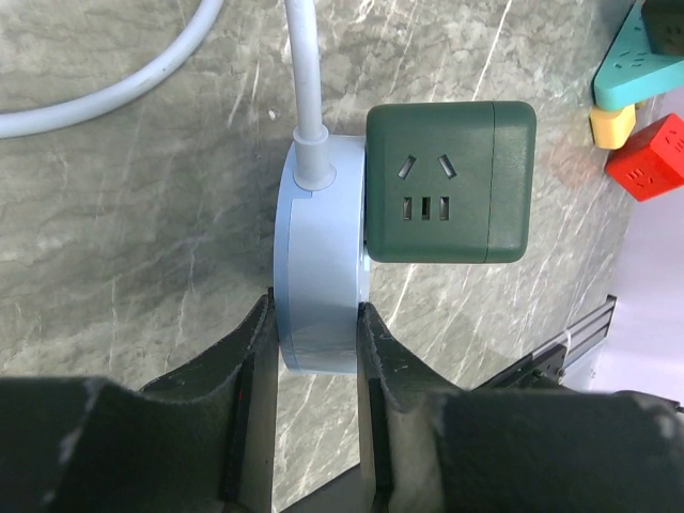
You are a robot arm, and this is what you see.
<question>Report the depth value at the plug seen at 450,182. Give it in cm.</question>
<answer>Approx. 14.1cm.</answer>
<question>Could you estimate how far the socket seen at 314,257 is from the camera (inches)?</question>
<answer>Approx. 5.3in.</answer>
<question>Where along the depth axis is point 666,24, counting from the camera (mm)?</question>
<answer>Approx. 334mm.</answer>
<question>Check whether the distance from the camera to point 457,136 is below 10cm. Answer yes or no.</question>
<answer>No.</answer>
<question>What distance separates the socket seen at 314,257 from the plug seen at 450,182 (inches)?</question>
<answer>Approx. 2.1in.</answer>
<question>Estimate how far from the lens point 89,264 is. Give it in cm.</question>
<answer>Approx. 16.2cm.</answer>
